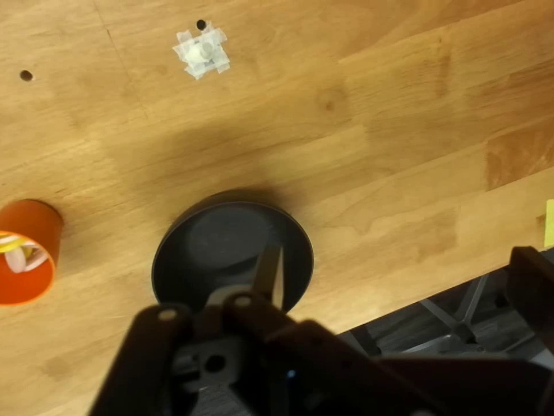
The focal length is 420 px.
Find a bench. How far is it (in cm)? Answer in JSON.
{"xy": [382, 196], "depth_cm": 53.4}
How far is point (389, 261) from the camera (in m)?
0.586
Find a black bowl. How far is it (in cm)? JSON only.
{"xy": [216, 245], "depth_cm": 49.8}
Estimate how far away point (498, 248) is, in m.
0.630
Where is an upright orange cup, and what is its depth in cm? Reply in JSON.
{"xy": [39, 222], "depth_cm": 38.9}
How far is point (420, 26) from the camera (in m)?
0.447
